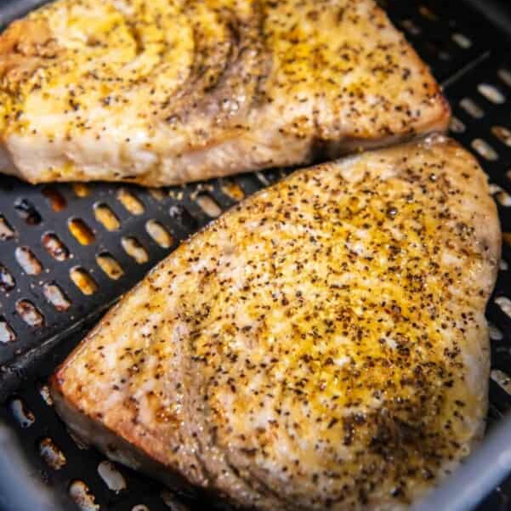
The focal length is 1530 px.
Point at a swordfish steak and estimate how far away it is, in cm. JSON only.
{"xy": [305, 344], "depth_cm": 44.3}
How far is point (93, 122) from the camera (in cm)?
49.2
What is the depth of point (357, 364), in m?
0.441
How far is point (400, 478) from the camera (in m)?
0.427
